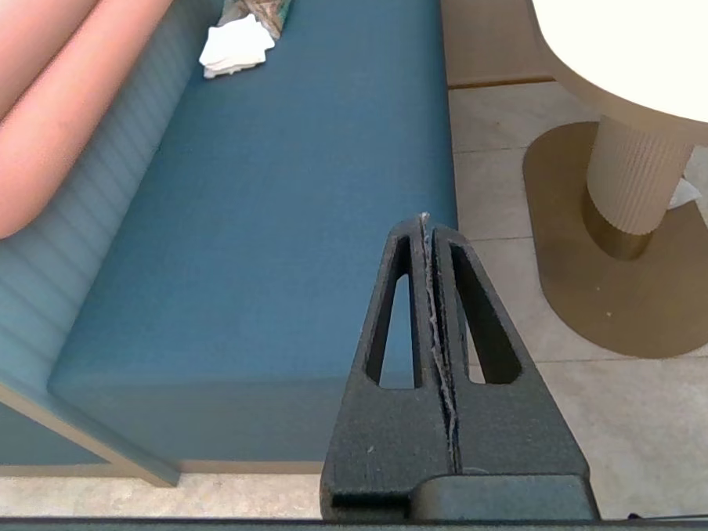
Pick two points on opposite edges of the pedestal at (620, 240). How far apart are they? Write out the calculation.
Real size: about 41.8 cm
Edges: (536, 253), (706, 227)
Apparent size = sqrt((706 - 536)^2 + (253 - 227)^2) = 172 px
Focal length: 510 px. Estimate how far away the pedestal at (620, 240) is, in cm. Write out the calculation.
Depth = focal length * real size / apparent size = 510 * 41.8 / 172 = 123.9 cm
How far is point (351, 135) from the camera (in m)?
0.852
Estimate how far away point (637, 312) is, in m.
1.127
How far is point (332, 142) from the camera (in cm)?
84.5
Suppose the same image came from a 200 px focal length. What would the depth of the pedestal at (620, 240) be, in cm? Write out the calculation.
Depth = focal length * real size / apparent size = 200 * 41.8 / 172 = 48.6 cm
